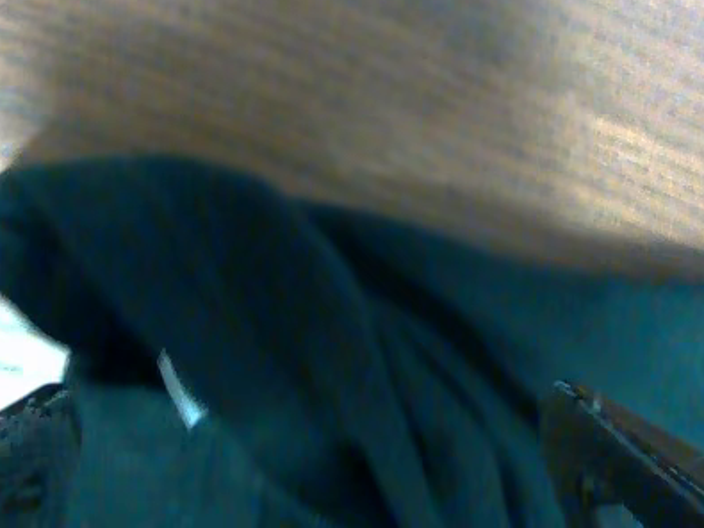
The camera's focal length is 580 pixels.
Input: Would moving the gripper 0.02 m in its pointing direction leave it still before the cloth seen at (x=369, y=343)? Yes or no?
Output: yes
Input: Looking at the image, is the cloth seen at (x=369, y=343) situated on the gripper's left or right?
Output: right
